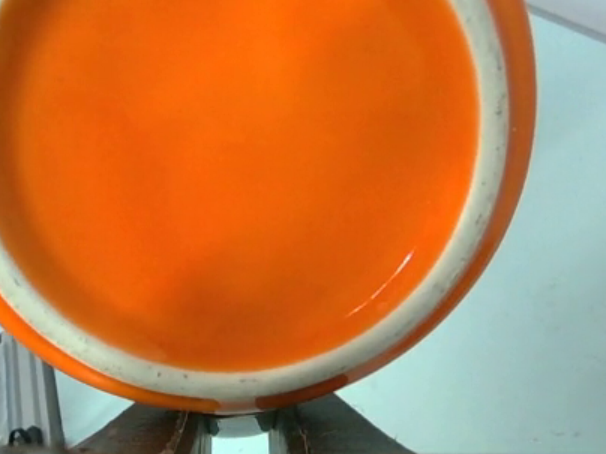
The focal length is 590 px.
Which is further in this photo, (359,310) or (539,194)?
(539,194)

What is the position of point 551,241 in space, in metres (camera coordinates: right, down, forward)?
(0.203, 0.013, 0.502)

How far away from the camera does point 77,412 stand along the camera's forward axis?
2.108 ft

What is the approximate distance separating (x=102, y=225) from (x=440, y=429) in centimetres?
41.9

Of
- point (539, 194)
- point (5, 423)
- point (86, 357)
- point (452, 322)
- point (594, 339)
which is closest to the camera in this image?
point (86, 357)

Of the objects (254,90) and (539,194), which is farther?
(539,194)

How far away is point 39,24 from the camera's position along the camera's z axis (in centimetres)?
7.3

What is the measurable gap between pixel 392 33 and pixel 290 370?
0.05 metres

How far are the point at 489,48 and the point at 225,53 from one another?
0.115ft

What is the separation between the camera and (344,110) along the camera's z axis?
3.32 inches

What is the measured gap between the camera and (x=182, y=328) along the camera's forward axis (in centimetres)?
8.5

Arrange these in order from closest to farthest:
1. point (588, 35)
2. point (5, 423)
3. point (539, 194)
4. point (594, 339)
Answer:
1. point (594, 339)
2. point (539, 194)
3. point (588, 35)
4. point (5, 423)

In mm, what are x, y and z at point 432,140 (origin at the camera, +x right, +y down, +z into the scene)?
(18, -12, 87)

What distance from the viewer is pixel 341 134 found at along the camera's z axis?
0.09 meters

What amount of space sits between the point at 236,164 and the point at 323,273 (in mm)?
21

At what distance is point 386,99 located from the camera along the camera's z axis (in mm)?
85

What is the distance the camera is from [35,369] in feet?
2.36

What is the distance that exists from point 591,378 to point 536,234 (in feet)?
0.44

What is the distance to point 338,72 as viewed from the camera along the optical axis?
0.272 feet

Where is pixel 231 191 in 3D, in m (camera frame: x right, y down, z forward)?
(-0.010, -0.005, 0.083)

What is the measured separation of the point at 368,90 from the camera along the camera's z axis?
0.276 feet

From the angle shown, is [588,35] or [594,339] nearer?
[594,339]

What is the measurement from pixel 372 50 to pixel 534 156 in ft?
1.72
